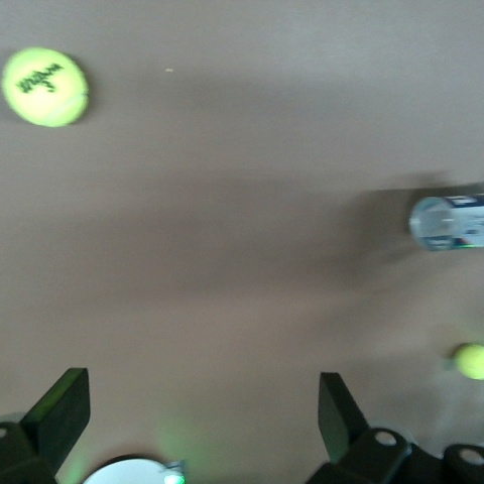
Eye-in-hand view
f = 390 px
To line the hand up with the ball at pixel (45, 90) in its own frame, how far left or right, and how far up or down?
14.9 cm to the left, 18.2 cm up.
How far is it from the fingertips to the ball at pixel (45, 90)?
30.1 cm.
